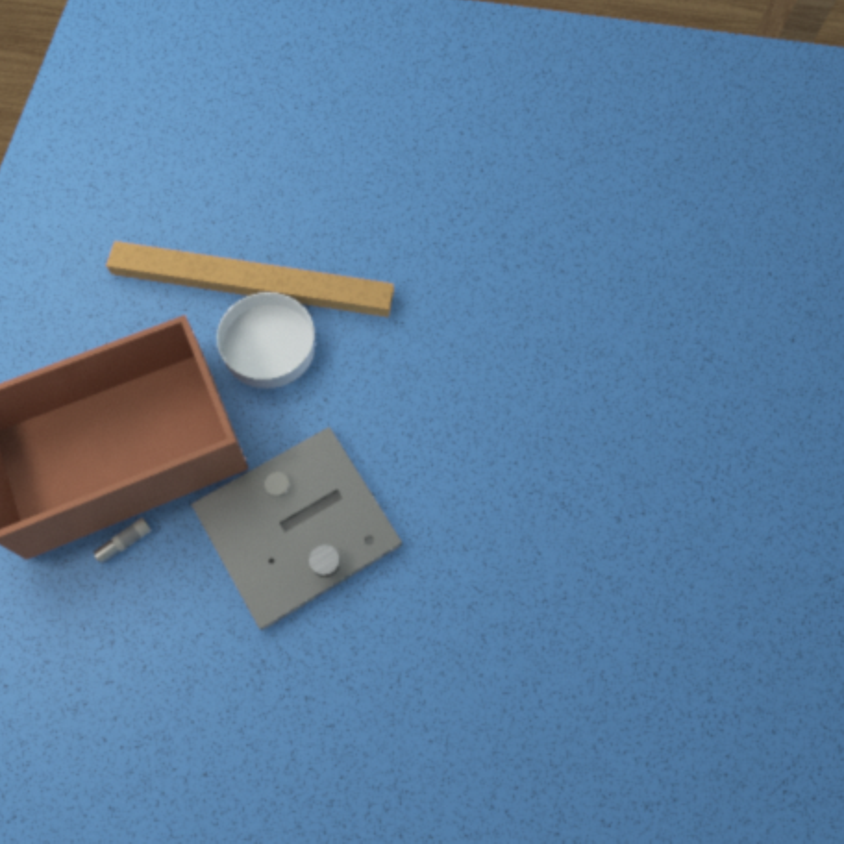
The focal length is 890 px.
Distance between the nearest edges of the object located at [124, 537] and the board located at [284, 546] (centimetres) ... 4.0 cm
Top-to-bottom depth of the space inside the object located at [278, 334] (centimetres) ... 2.1 cm
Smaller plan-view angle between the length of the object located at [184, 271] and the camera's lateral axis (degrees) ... 9°
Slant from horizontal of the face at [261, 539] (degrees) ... 0°
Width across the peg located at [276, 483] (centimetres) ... 2.1 cm
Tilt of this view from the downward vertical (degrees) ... 22°
